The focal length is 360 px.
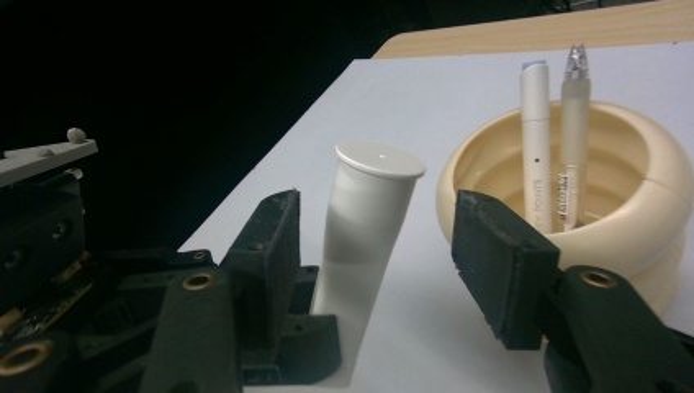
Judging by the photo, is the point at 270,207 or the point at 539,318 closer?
the point at 539,318

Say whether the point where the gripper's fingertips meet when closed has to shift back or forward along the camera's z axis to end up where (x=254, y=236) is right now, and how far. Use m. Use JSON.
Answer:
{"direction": "back", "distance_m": 0.033}

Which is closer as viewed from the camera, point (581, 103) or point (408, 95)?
point (581, 103)

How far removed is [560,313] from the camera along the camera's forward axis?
64 millimetres

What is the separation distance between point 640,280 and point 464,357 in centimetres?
10.9

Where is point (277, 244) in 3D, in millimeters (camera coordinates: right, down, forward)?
(-15, 11, 79)

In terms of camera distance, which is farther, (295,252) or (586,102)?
(586,102)

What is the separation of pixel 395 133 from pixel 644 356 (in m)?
0.360

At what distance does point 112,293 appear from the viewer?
14.0 centimetres

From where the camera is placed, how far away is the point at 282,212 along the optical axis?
9.1 cm

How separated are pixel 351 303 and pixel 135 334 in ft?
0.211

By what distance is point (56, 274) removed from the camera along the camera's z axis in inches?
5.33

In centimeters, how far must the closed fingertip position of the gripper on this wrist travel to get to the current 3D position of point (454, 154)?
9.5

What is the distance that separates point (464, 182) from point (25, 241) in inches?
7.53

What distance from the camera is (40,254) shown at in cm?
12.6

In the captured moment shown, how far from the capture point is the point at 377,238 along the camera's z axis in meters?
0.108

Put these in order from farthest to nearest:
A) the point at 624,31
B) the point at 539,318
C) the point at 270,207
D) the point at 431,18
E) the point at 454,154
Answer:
the point at 431,18
the point at 624,31
the point at 454,154
the point at 270,207
the point at 539,318

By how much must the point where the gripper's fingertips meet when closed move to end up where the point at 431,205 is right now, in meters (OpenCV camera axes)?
(0.064, 0.002, 0.193)

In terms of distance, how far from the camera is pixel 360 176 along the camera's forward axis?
0.101 meters

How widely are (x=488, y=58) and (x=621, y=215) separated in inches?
12.59

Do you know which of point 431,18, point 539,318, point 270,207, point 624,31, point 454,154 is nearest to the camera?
point 539,318

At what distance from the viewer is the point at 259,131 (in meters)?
0.857

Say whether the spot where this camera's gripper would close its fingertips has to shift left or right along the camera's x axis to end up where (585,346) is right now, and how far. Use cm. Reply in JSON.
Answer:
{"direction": "right", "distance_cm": 2.8}

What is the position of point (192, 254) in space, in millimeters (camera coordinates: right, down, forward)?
(-71, 27, 163)

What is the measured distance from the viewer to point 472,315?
0.754 feet

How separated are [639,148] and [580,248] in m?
0.057

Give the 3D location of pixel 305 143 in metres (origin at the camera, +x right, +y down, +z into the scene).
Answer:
(-0.055, -0.071, 0.480)
